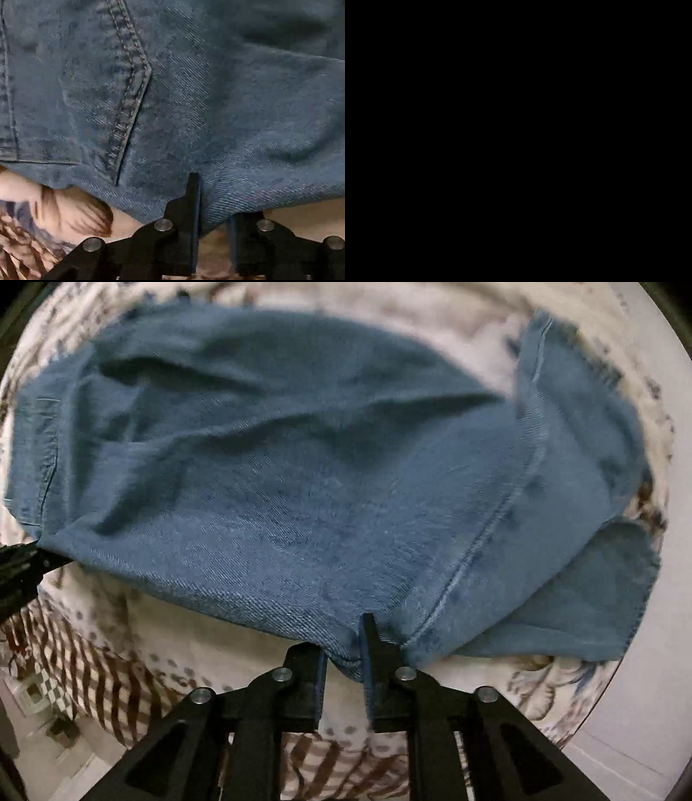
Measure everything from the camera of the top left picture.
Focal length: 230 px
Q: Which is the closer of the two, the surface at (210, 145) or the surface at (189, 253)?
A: surface at (189, 253)
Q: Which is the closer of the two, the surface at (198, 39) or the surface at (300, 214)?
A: surface at (198, 39)
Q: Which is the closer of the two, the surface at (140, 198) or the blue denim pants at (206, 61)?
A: blue denim pants at (206, 61)
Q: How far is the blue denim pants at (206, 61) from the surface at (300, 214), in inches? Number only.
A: 5
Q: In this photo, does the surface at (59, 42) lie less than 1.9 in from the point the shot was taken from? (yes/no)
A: no
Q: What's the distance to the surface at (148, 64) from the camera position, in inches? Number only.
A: 4
